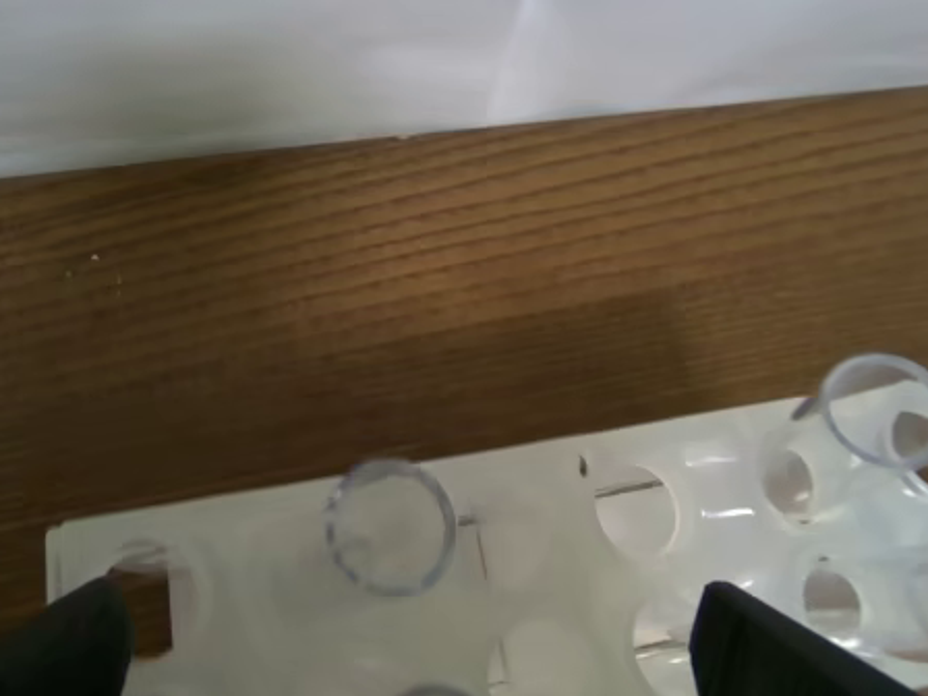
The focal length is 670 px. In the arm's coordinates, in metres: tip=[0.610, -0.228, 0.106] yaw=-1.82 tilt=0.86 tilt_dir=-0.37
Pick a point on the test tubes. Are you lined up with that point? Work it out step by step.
Test tubes: pixel (388, 525)
Spot straight below the gripper: (399, 625)
Error right in the image ≈ -0.003 m
Error up in the image ≈ 0.016 m
Image right, in the arm's axes = (cos(yaw), sin(yaw)) = (cos(-1.82), sin(-1.82)) = (-0.247, -0.969)
Image up, in the arm's axes = (-sin(yaw), cos(yaw)) = (0.969, -0.247)
Move = error right · image right + error up · image up = -0.003 · (-0.247, -0.969) + 0.016 · (0.969, -0.247) = (0.016, -0.001) m
Target = tip + move = (0.610, -0.228) + (0.016, -0.001) = (0.626, -0.229) m
Length of the move = √(0.016² + (-0.001)²) = 0.016 m
Lined up (within 0.02 m)? 0.016 < 0.02, so yes
